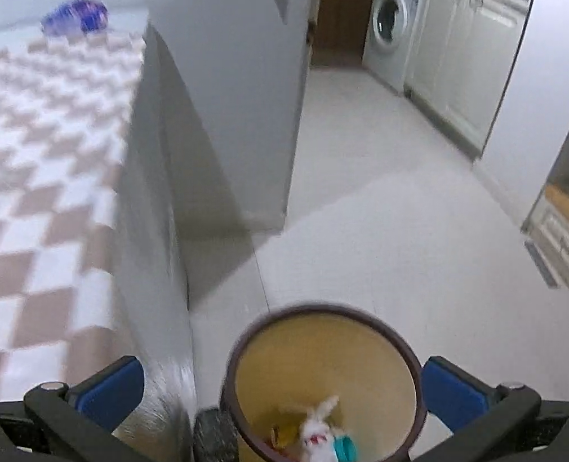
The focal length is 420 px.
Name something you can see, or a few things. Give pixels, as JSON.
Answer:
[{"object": "silver-sided counter", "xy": [154, 200]}]

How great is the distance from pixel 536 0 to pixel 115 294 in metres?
1.895

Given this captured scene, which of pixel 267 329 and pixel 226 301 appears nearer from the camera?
pixel 267 329

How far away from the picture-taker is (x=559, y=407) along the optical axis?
0.258ft

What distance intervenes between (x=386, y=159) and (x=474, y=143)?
49.2cm

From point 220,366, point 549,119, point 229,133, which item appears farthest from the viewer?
point 549,119

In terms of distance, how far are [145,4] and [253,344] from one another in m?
0.833

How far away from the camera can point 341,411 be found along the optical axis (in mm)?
650

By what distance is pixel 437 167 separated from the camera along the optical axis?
1921 millimetres

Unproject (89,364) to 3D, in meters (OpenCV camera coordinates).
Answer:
(-0.096, 0.064, 0.184)

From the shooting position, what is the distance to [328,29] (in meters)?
2.961

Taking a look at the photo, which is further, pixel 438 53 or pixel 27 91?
pixel 438 53

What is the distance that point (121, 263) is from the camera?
26.9 cm

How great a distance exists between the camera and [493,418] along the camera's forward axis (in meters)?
0.076

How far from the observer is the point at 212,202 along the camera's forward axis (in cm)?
130.4

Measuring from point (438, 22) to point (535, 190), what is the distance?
3.717 feet

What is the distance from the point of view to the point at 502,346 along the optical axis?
1151 millimetres

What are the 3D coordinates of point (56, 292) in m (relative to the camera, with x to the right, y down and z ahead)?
(-0.136, 0.035, 0.223)
